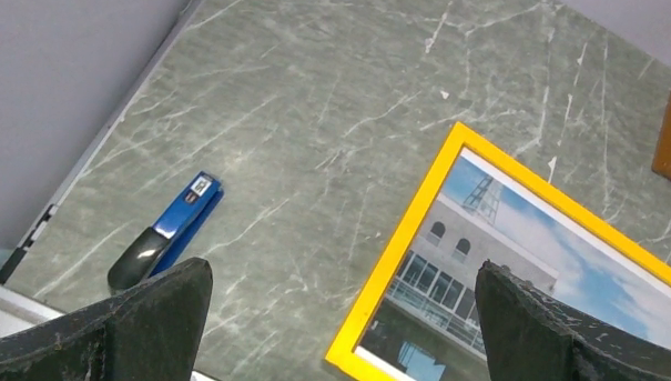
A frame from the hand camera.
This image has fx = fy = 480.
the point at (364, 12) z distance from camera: 65.5 cm
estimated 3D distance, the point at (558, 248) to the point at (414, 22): 36.0 cm
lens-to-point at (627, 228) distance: 64.1 cm
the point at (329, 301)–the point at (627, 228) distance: 43.6 cm
